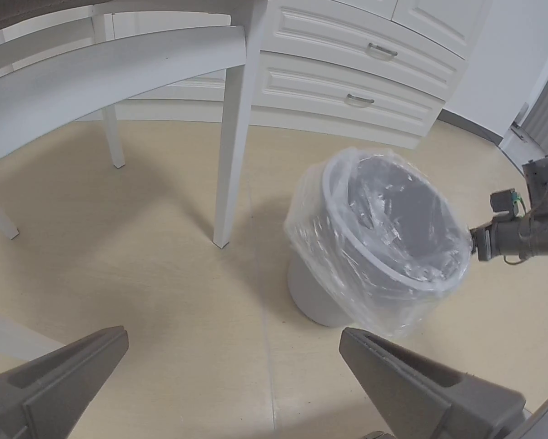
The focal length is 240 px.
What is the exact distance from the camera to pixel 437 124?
143.4 cm

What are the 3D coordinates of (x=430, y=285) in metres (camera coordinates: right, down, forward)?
(0.171, 0.071, 0.232)

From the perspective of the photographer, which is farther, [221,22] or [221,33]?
[221,22]

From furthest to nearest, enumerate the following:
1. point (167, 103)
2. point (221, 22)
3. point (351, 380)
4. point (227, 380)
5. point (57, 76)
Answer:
point (167, 103) > point (221, 22) > point (351, 380) > point (227, 380) > point (57, 76)

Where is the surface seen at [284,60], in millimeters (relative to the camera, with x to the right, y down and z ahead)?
(46, -476, 632)

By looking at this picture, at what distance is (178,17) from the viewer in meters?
0.470

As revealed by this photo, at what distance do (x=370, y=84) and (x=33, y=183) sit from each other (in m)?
1.092

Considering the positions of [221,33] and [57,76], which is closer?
[57,76]

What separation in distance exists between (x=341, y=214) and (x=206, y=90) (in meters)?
0.636

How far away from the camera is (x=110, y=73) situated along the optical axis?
0.340 feet

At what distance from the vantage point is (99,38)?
29.3 cm

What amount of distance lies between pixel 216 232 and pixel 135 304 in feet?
0.657

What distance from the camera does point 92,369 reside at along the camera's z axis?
5.7 cm

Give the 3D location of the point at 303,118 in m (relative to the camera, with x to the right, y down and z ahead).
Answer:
(0.116, -0.363, 0.823)

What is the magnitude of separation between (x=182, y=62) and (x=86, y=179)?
1.772 feet

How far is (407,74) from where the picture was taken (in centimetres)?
69.4

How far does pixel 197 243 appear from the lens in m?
0.462

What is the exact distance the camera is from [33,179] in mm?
436

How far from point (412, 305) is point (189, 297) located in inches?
13.48

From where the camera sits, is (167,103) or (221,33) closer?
(221,33)

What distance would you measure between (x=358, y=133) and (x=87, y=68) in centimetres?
96.1

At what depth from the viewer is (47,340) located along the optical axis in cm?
25.6

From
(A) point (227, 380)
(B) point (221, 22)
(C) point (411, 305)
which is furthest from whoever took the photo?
(B) point (221, 22)
